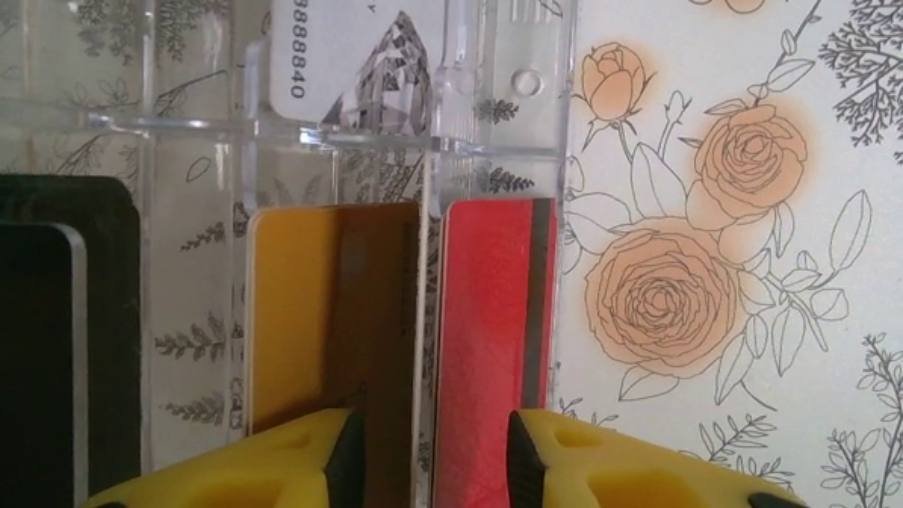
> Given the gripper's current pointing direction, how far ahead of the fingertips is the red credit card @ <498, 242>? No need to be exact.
Approx. 4 centimetres.
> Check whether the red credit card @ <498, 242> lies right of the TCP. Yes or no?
yes
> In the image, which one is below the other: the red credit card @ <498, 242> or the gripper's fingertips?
The gripper's fingertips.
